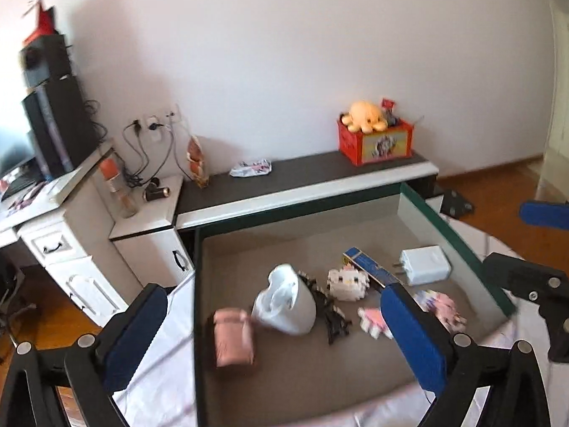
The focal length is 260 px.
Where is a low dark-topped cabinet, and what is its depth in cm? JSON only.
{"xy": [307, 176], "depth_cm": 110.5}
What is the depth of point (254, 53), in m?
0.97
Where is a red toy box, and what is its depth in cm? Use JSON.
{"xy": [375, 142], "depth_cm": 106.9}
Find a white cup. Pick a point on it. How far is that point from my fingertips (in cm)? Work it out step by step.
Where the fingertips would meet: at (271, 278), depth: about 13.1 cm
White cup: at (288, 306), depth: about 20.5 cm
Ahead = object depth - fingertip depth = 20.5 - 13.1 = 7.4 cm
Right of the fingertips: about 1.4 cm
Down from the fingertips: about 4.5 cm
Total distance = sqrt(ahead^2 + right^2 + down^2) = sqrt(7.4^2 + 1.4^2 + 4.5^2) = 8.8 cm
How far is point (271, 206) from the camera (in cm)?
96.1
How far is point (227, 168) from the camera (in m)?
1.26
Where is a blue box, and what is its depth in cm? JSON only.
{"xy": [370, 268], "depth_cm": 26.3}
